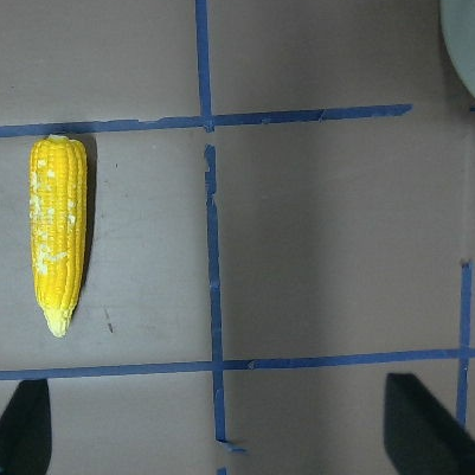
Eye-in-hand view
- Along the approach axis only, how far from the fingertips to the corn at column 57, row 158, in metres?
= 0.304
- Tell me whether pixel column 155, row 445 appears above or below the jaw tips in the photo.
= below
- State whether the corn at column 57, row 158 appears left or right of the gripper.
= left
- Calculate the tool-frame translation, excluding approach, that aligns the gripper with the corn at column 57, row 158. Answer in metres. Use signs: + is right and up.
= -0.109, 0.052
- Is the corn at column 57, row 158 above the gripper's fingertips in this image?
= yes
